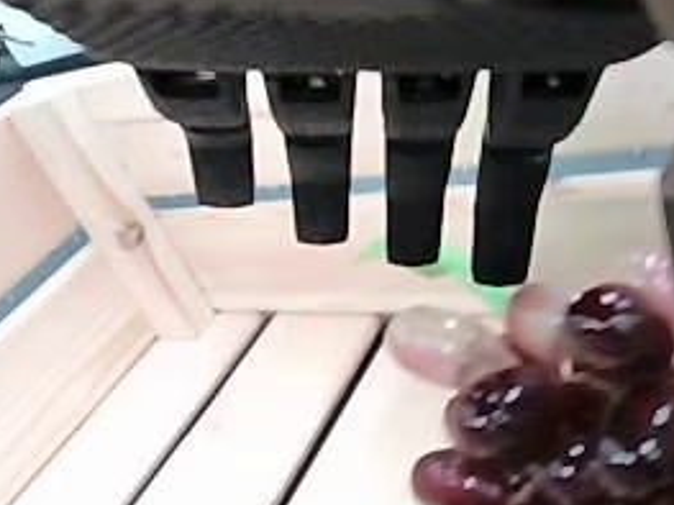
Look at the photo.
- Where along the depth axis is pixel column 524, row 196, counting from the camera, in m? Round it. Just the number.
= 0.16
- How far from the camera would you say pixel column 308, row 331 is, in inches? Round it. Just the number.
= 13
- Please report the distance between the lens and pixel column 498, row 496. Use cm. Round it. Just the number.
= 19
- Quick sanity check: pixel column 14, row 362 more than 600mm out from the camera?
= no
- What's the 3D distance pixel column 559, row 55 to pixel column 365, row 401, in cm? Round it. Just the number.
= 23
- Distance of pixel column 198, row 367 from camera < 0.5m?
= yes
